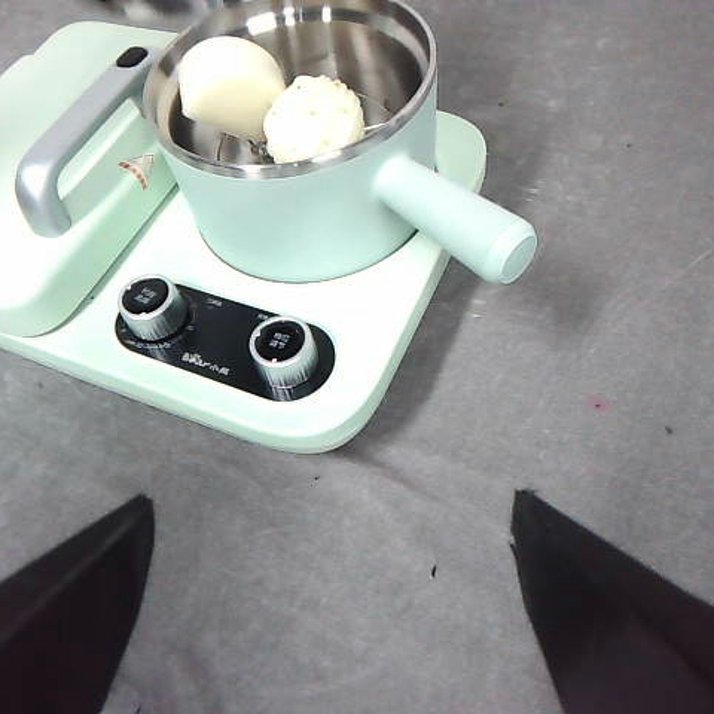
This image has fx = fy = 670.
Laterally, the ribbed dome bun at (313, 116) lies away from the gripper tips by 1.0 cm to the left.
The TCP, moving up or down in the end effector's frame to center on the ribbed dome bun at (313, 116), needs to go 6.2 cm up.
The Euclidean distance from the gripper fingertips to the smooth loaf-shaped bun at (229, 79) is 30.3 cm.
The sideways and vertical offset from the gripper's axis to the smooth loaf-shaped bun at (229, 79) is 5.5 cm to the left and 7.9 cm up.
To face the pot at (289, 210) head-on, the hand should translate 2.2 cm to the left and 1.8 cm up.
